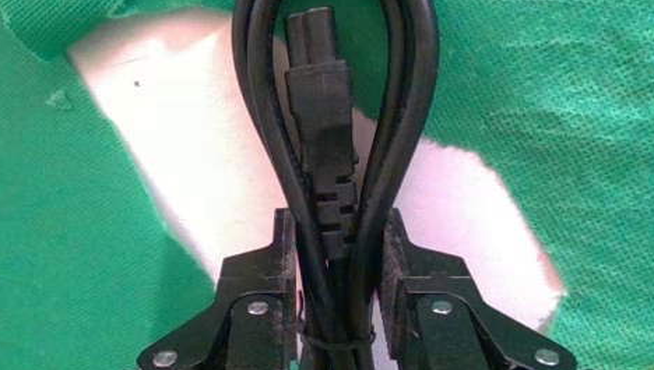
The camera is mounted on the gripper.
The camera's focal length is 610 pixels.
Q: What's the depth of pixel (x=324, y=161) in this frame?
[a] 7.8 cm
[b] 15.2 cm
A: b
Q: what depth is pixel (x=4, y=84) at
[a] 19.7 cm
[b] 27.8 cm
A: a
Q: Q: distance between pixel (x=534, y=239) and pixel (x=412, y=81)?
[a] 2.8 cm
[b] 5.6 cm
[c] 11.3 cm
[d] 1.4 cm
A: b
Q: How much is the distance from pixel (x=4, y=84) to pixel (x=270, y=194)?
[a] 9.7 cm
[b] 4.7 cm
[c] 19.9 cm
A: a
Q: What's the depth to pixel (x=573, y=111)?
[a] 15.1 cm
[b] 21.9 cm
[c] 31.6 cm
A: a
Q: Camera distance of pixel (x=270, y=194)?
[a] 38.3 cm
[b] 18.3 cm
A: b
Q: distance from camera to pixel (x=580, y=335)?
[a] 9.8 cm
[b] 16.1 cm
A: b
